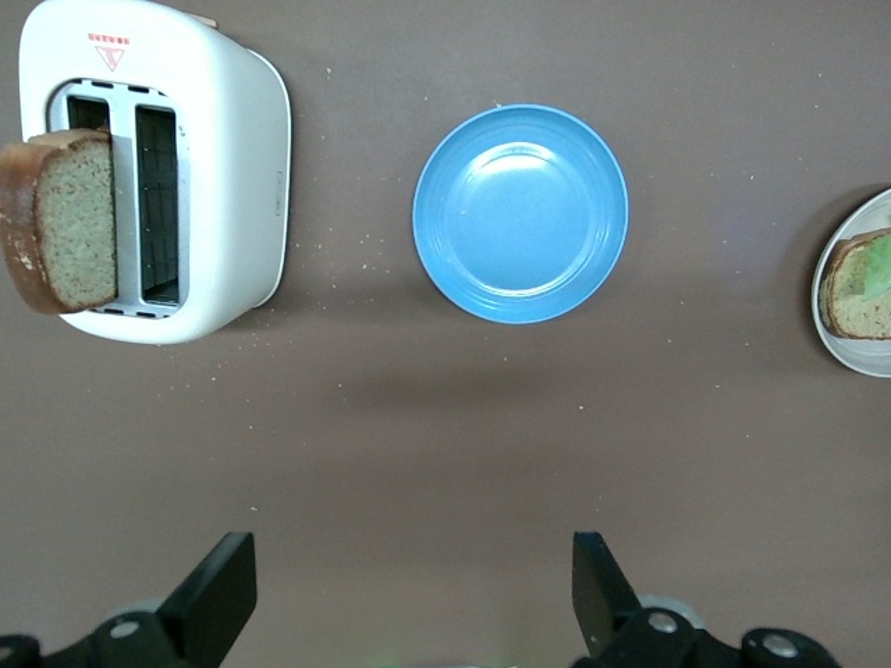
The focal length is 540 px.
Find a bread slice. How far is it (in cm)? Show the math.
Position in the image: (57, 198)
Opposite edges: (54, 133), (60, 312)
Size in pixels = √((60 − 54)² + (312 − 133)²) = 179 px
Physical size ≈ 10.3 cm
Distance = focal length × physical size ÷ size in pixels = 540 × 10.3 ÷ 179 = 31.1 cm
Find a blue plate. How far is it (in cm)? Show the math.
Position in the image: (521, 195)
Opposite edges: (520, 105), (520, 322)
Size in pixels = 322 − 105 = 217 px
Physical size ≈ 19.6 cm
Distance = focal length × physical size ÷ size in pixels = 540 × 19.6 ÷ 217 = 48.8 cm
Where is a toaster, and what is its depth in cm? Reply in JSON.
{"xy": [192, 107], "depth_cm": 33.8}
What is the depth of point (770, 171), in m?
0.513
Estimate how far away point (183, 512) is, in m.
0.603
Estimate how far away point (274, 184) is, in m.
0.457
